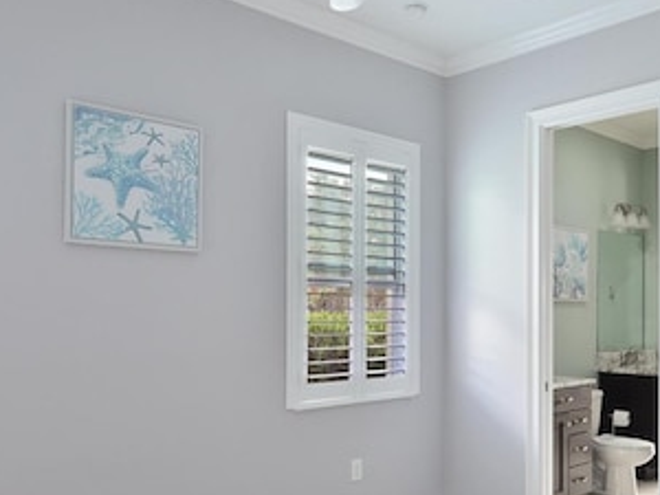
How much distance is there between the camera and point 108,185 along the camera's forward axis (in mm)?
3209

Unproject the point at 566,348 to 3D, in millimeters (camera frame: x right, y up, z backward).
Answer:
(1833, -782, -5331)

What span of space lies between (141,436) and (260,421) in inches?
23.4

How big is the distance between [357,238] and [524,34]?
1467 mm

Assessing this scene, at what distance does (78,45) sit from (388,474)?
264 cm

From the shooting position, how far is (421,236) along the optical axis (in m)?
4.32

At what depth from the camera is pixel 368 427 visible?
399 centimetres

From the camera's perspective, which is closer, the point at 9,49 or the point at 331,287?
the point at 9,49

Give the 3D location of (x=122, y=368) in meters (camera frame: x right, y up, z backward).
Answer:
(-0.86, -0.52, -3.18)

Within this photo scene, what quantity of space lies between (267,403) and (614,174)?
12.5 ft

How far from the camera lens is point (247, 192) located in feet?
11.9

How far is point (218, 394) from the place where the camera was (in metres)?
3.44

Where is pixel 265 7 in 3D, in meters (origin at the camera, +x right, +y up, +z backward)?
(-0.29, 1.16, -3.74)

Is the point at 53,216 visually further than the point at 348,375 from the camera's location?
No

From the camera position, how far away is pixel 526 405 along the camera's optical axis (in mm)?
3899

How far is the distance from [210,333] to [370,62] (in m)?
1.79

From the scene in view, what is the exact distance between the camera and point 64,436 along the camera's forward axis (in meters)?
3.02

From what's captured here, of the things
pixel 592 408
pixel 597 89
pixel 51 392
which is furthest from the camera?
pixel 592 408

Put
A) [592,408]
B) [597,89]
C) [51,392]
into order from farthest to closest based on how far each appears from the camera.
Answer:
[592,408]
[597,89]
[51,392]

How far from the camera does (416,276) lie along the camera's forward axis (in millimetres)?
4247

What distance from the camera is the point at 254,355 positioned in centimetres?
358

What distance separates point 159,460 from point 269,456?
1.87 ft

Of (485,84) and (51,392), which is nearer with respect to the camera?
(51,392)
